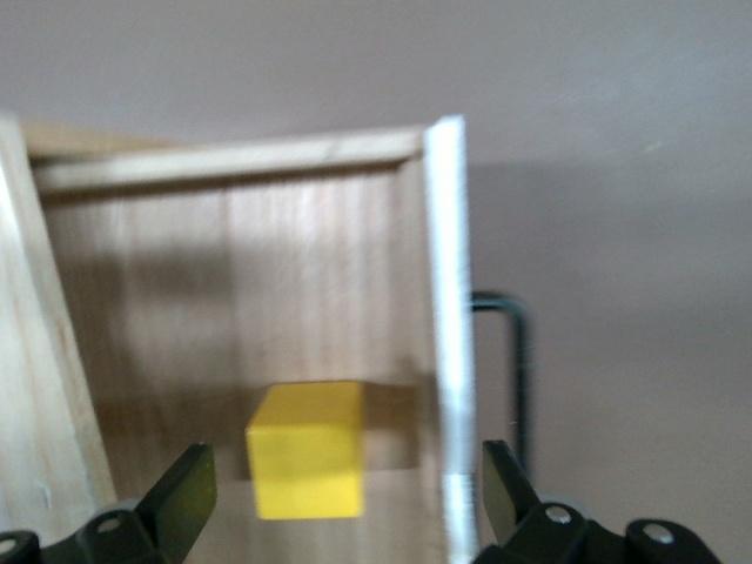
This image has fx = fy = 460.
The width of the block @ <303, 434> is 48 millimetres.
